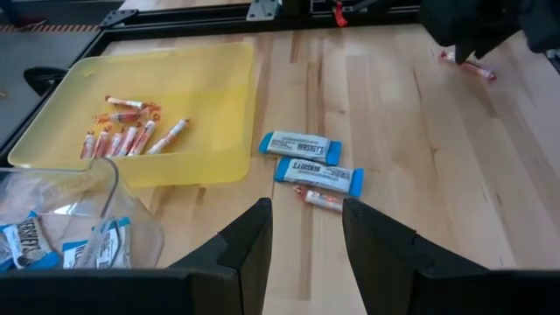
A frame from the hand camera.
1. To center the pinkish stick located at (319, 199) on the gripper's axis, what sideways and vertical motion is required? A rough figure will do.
right by 0.03 metres, then down by 0.08 metres
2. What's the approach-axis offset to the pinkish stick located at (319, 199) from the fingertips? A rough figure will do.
0.16 metres
